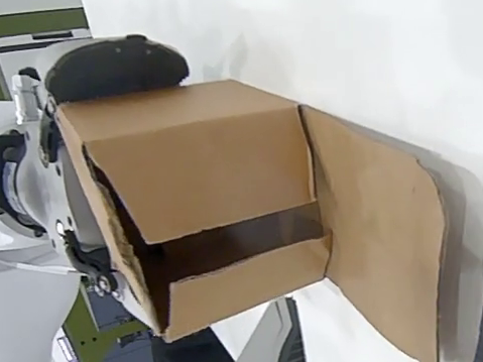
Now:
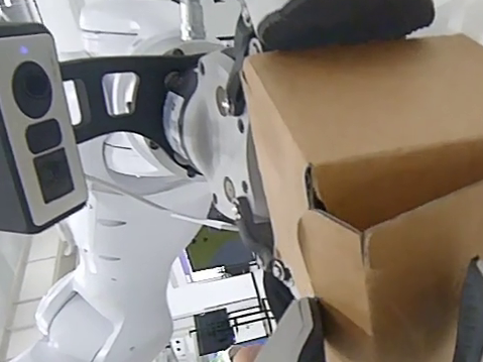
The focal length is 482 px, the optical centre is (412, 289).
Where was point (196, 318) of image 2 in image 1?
out of view
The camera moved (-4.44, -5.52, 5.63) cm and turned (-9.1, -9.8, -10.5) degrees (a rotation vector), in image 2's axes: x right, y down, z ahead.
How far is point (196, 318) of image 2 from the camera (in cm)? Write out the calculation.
Same point in image 1: out of view, so can't triangulate
Estimated depth ≈ 445.3 cm
